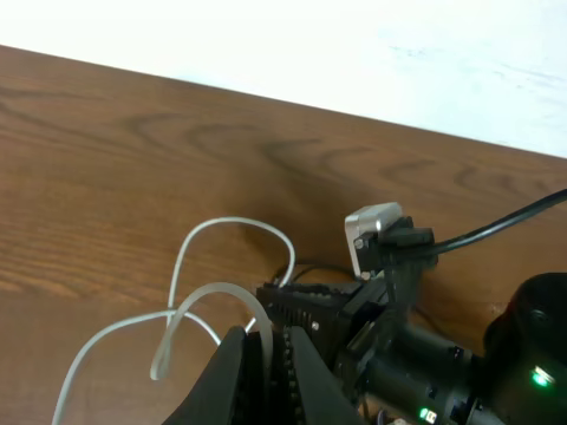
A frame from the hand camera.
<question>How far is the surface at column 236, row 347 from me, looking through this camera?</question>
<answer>Close to 8.0 cm.</answer>
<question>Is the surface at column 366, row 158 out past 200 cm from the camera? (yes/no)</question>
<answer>no</answer>
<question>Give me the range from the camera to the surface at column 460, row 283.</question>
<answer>I'd say 56.8 cm.</answer>
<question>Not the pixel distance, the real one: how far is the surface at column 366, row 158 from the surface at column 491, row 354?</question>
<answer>Somewhere around 46.8 cm.</answer>
